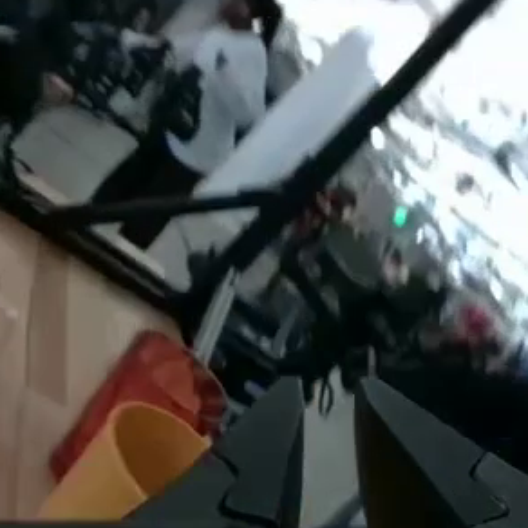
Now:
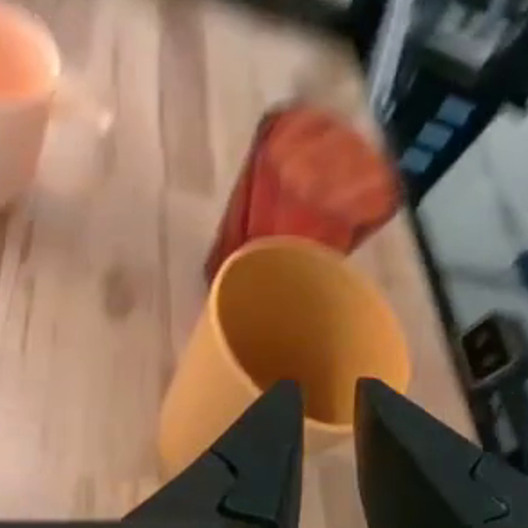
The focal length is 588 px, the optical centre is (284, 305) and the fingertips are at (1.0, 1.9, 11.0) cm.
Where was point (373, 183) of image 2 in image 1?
[211, 400]
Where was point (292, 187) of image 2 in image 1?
[157, 385]
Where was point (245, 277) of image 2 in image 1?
[130, 425]
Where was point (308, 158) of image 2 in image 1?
[168, 370]
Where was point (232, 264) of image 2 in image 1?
[122, 411]
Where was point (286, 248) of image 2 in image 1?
[163, 412]
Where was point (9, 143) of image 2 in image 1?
out of view
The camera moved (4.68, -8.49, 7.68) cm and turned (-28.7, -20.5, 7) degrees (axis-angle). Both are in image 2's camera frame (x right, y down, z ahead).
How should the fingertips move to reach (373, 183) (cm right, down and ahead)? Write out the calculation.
In image 1: (211, 400)
Lens distortion: small
With the camera's turn undone = (211, 400) rotated by (28.7, 20.5, -7) degrees = (424, 87)
Disparity in y = 87 − 183 = -96 px
Pixels from centre = 87 − 305 = -218 px
Depth = (focal length × move down − pixels from centre × move ahead) ÷ disparity = (588 × (-8.49) − (-218) × 7.68) ÷ (-96) = (-4992.12 − (-1674.24)) ÷ (-96) = -3317.88 ÷ (-96) = 34.6 cm
Right of the camera = (x − centre x) × depth ÷ focal length = (373 − 284) × 34.6 ÷ 588 = 5.2 cm
Down from the camera = (y − centre y) × depth ÷ focal length = (183 − 305) × 34.6 ÷ 588 = -7.2 cm
From the fingertips = (right, down, depth) − fingertips = (5.2, -7.2, 34.6) − (1.0, 1.9, 11.0) = (4.2, -9.1, 23.6) cm
If I closed now, would that point be between the fingertips? no
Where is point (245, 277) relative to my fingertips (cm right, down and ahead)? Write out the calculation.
In image 1: (130, 425)
Lens distortion: small
With the camera's turn undone = (130, 425) rotated by (28.7, 20.5, -7) degrees = (344, 126)
Disparity in y = 126 − 277 = -151 px
Pixels from centre = 126 − 305 = -179 px
Depth = (focal length × move down − pixels from centre × move ahead) ÷ disparity = (588 × (-8.49) − (-179) × 7.68) ÷ (-151) = (-4992.12 − (-1374.72)) ÷ (-151) = -3617.4 ÷ (-151) = 24.0 cm
Right of the camera = (x − centre x) × depth ÷ focal length = (245 − 284) × 24.0 ÷ 588 = -1.6 cm
Down from the camera = (y − centre y) × depth ÷ focal length = (277 − 305) × 24.0 ÷ 588 = -1.1 cm
From the fingertips = (right, down, depth) − fingertips = (-1.6, -1.1, 24.0) − (1.0, 1.9, 11.0) = (-2.6, -3.0, 13.0) cm
If I closed now, would that point be between the fingertips? no
